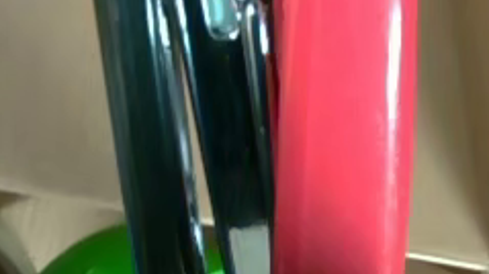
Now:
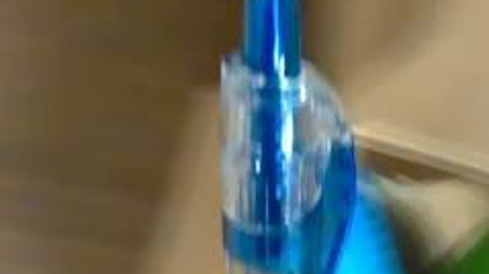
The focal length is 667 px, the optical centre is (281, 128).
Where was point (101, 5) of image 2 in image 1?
out of view
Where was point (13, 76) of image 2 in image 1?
out of view
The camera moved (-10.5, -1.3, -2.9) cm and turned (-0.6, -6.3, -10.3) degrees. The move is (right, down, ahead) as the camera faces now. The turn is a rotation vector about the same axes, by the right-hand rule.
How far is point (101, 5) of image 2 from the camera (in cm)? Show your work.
In image 1: out of view, so can't triangulate
Depth by eye: about 21.1 cm
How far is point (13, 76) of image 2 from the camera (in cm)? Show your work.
In image 1: out of view, so can't triangulate
Depth by eye: about 20.6 cm
